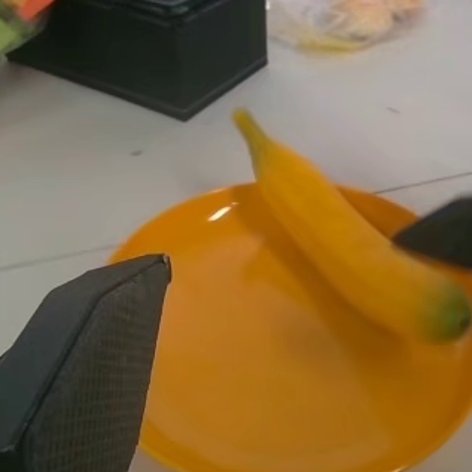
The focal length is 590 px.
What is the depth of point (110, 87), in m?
0.465
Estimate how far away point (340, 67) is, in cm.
52.9
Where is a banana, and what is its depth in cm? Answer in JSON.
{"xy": [411, 300], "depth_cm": 25.4}
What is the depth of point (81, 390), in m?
0.067
